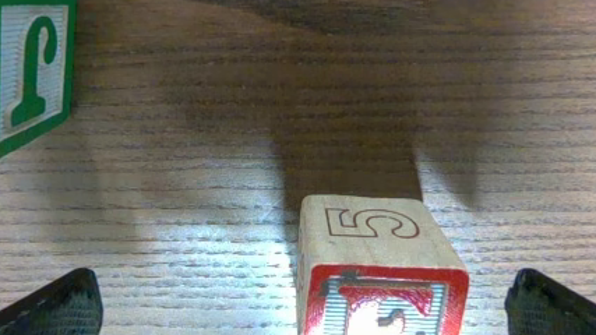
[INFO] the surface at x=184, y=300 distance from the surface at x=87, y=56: 6.5 centimetres.
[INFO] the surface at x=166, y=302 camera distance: 12.1 centimetres.
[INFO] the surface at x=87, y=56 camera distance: 9.8 centimetres.
